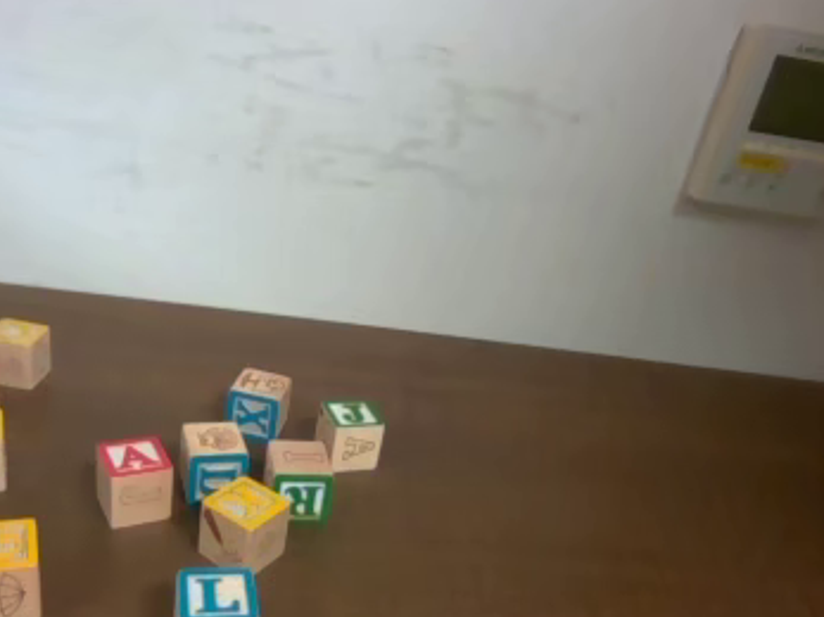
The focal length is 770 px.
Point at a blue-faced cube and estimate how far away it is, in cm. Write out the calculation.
Pixel: (260, 390)
Edges: (230, 398), (285, 412)
Span in pixels = sqrt((285 - 230)^2 + (412 - 398)^2) = 57 px
True span ≈ 3.3 cm
Depth = focal length * true span / span in pixels = 770 * 3.3 / 57 = 44.6 cm
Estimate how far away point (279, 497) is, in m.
0.361
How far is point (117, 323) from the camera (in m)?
0.574
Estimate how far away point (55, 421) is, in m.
0.448
